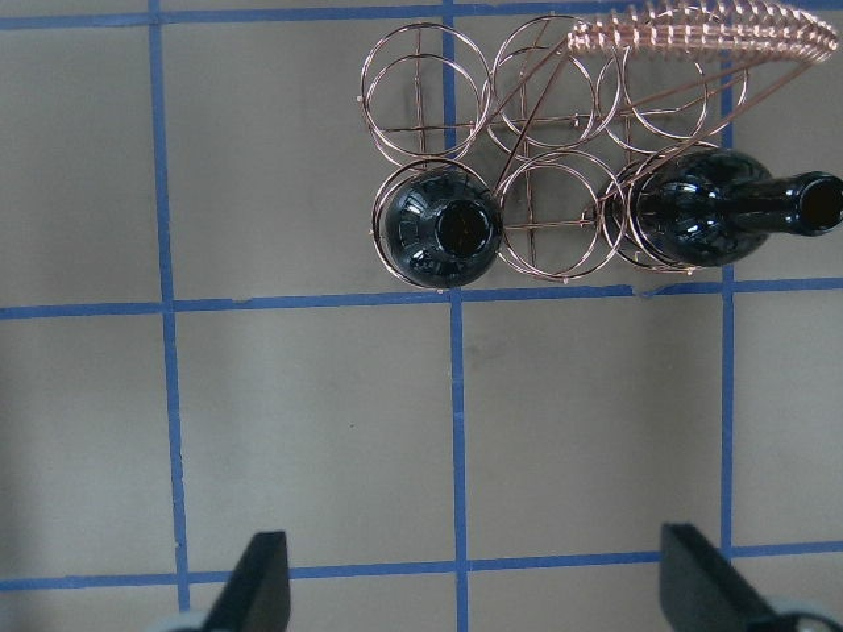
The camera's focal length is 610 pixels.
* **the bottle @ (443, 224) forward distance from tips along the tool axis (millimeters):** 114
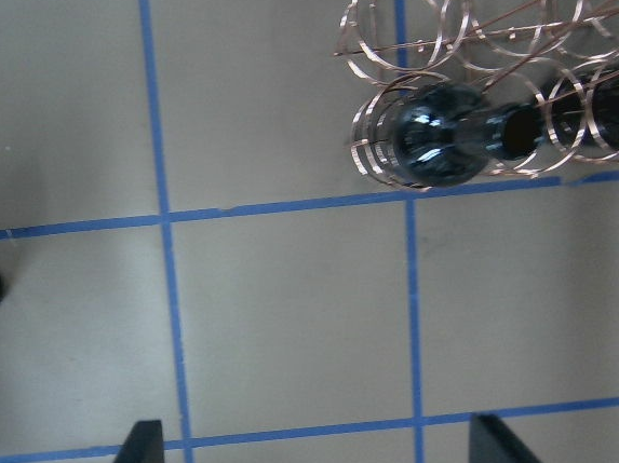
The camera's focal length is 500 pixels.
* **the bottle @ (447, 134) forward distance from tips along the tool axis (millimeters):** 154
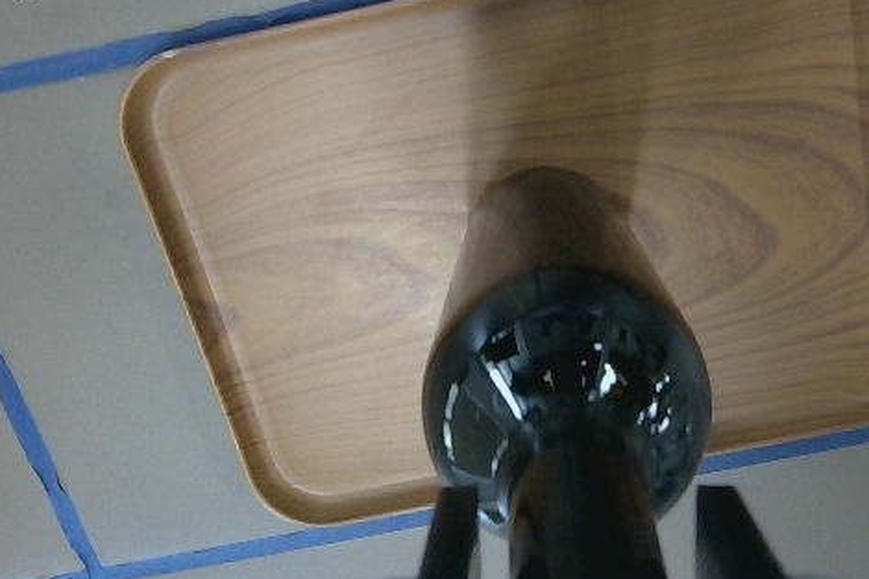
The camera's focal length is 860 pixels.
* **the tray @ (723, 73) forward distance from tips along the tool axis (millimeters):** 191
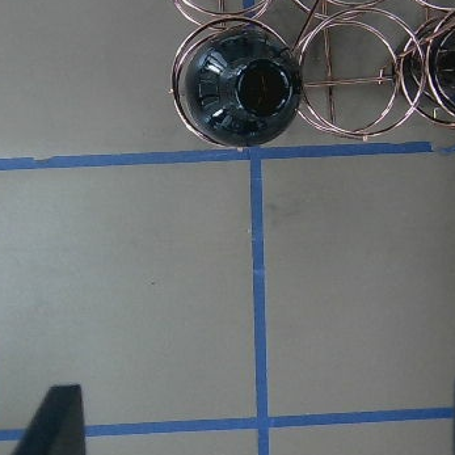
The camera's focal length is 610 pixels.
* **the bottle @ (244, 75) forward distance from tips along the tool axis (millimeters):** 114
